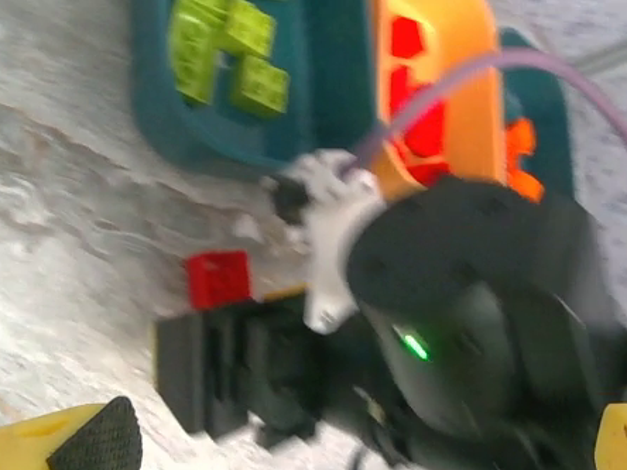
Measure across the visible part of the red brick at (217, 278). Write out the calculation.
Actual size ≈ 3.8 cm
Edges: (186, 284), (250, 272)
Size in pixels = sqrt((250 - 186)^2 + (284 - 272)^2) = 65 px
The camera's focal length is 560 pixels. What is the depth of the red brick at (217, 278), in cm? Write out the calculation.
Distance from the camera = focal length * actual size / size in pixels = 560 * 3.8 / 65 = 32.7 cm
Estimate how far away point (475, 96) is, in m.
0.54
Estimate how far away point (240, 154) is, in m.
0.30
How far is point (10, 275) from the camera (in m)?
0.27
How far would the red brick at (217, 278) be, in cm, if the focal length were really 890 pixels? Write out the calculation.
Distance from the camera = focal length * actual size / size in pixels = 890 * 3.8 / 65 = 52.0 cm
